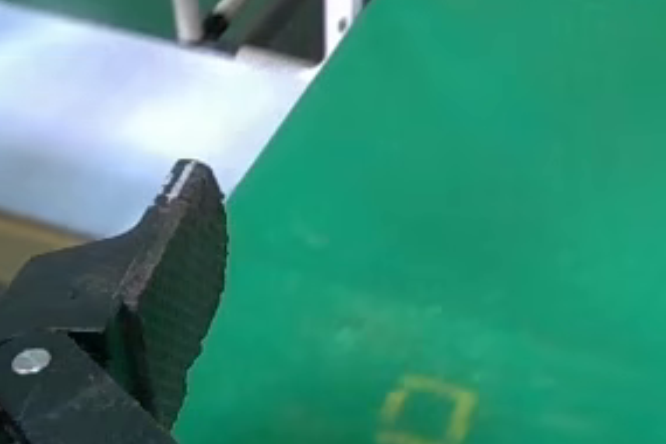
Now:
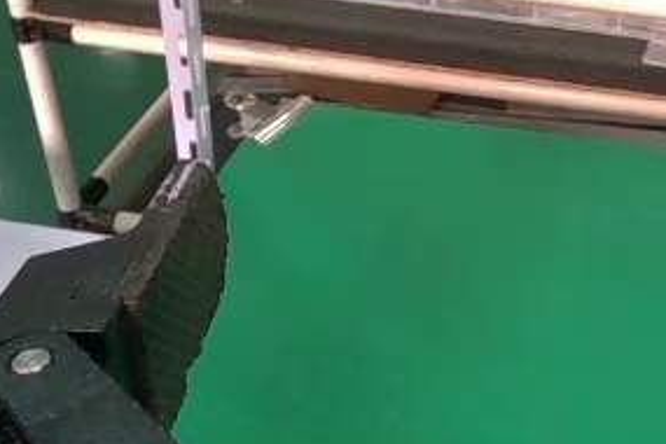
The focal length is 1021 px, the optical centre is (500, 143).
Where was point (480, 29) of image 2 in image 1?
out of view
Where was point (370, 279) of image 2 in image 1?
[534, 122]
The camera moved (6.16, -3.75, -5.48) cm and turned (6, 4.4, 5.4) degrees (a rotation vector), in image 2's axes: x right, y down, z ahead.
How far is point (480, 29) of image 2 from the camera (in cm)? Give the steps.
Same point in image 1: out of view, so can't triangulate
Estimated depth ≈ 103.5 cm
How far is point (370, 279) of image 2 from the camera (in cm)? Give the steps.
Same point in image 1: (534, 122)
Lens distortion: small
Corrected for the turn = (534, 122) rotated by (-6, -4.4, -5.4) degrees = (459, 230)
Parallax in x = 459 - 370 = 89 px
Pixels from centre = 459 - 500 = -41 px
Depth = (focal length × move right - pixels from centre × move ahead) / parallax = (1021 × 6.16 - (-41) × (-5.48)) / 89 = (6289.36 - 224.68) / 89 = 6064.68 / 89 = 68.1 cm
